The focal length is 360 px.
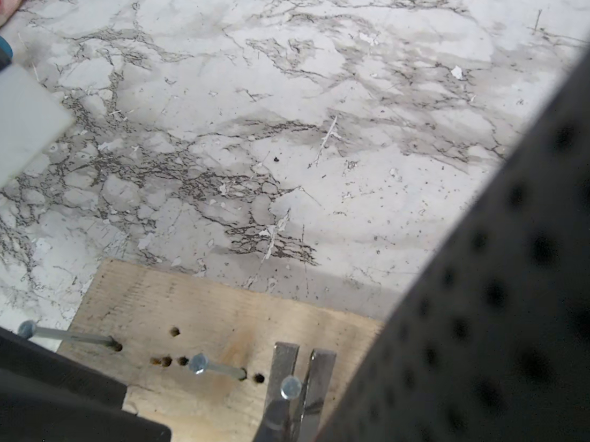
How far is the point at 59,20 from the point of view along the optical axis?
0.41 meters

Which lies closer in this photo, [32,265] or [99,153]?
[32,265]

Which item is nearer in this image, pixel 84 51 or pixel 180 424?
pixel 180 424

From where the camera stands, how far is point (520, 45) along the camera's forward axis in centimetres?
28.0

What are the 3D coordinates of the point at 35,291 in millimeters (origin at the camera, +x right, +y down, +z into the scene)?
(-180, 46, 265)

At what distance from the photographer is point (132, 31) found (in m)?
0.37

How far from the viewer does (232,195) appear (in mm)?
268

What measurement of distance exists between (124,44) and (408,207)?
0.32 m

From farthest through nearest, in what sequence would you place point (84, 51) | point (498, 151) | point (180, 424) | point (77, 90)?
point (84, 51)
point (77, 90)
point (498, 151)
point (180, 424)

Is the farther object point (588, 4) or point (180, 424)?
point (588, 4)

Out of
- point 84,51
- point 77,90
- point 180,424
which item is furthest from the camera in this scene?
point 84,51

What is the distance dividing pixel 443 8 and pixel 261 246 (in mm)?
258

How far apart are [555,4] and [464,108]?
0.450 ft

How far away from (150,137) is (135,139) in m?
0.01

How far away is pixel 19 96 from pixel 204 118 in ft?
0.73

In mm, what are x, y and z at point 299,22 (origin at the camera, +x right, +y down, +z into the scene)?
(6, -175, 337)

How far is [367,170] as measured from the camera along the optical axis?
0.26 meters

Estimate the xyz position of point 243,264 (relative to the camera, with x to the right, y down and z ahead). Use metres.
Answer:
(-0.033, 0.027, 0.242)

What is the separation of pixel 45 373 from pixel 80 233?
0.576 ft

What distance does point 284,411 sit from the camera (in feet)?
0.27

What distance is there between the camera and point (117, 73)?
350 millimetres

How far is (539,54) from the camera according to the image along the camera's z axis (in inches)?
10.71

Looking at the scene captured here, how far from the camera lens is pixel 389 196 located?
244 millimetres
